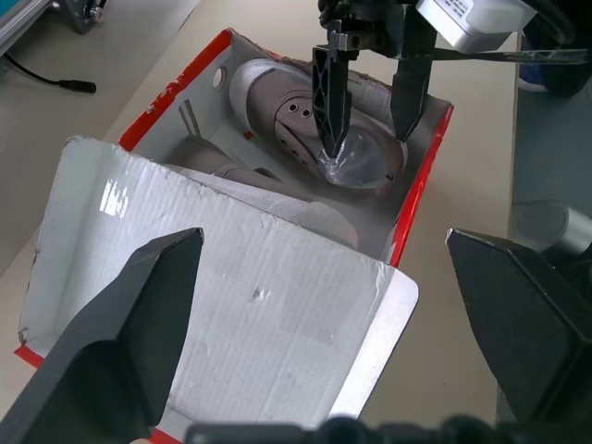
Please tell me whether pixel (x=492, y=161) or pixel (x=312, y=251) is farther from the camera. Answer: Pixel (x=492, y=161).
What's the distance from my viewpoint to the shoes @ (x=305, y=125)? Answer: Roughly 27.1 centimetres.
For this image, determine the depth of pixel (x=368, y=180). Answer: Roughly 26.5 centimetres.
